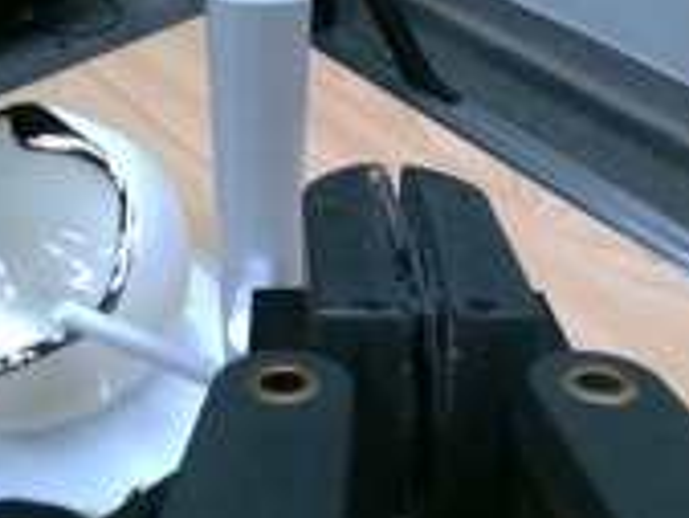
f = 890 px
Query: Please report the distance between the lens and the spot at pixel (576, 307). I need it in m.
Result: Roughly 0.464 m
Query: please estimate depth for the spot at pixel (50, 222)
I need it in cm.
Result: Roughly 40.5 cm
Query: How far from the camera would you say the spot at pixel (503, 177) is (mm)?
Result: Roughly 536 mm
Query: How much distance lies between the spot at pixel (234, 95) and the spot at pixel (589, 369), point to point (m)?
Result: Roughly 0.114 m
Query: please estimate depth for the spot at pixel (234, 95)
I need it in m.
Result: Roughly 0.171 m
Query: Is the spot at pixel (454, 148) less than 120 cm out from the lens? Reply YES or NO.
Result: YES
